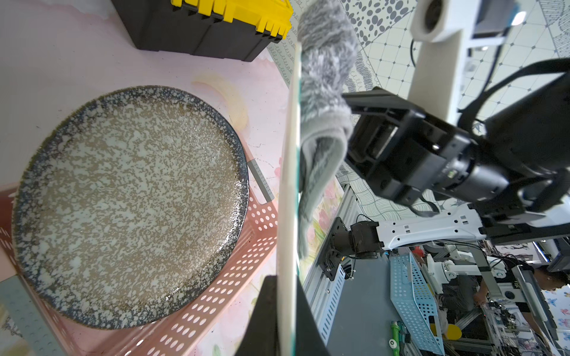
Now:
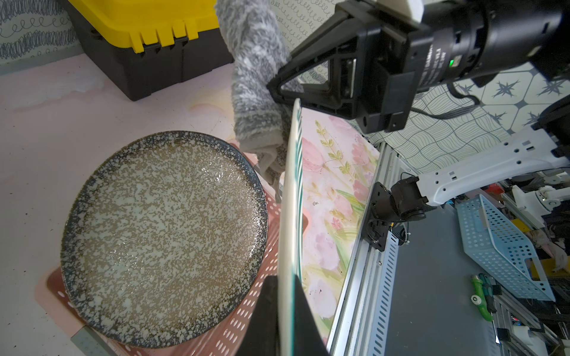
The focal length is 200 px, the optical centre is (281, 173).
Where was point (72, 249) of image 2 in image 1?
[38, 173]
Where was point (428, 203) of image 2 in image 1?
[384, 248]
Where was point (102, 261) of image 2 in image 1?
[66, 201]
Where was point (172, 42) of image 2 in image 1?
[208, 13]
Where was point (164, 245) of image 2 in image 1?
[140, 208]
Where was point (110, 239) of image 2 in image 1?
[85, 179]
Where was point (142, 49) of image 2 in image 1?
[179, 4]
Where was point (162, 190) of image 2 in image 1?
[158, 149]
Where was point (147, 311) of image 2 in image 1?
[95, 280]
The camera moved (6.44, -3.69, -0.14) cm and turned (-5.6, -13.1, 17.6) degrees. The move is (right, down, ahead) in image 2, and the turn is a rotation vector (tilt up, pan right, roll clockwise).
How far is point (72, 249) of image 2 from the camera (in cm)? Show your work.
Same point in image 1: (38, 173)
Lens distortion: small
Without the rotation = (38, 173) rotated by (5.6, 13.1, -17.6) degrees = (135, 208)
Disparity in x = 135 - 72 = 63 px
Pixels from centre = 135 - 281 = -146 px
Depth = (focal length * move right - pixels from centre * move ahead) / disparity = (200 * 6.44 - (-146) * (-0.14)) / 63 = (1288 - 20.44) / 63 = 1267.56 / 63 = 20.1 cm
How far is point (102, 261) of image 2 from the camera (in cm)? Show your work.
Same point in image 1: (66, 201)
Lens distortion: small
Without the rotation = (66, 201) rotated by (5.6, 13.1, -17.6) degrees = (160, 224)
Disparity in x = 160 - 102 = 58 px
Pixels from centre = 160 - 281 = -121 px
Depth = (focal length * move right - pixels from centre * move ahead) / disparity = (200 * 6.44 - (-121) * (-0.14)) / 58 = (1288 - 16.94) / 58 = 1271.06 / 58 = 21.9 cm
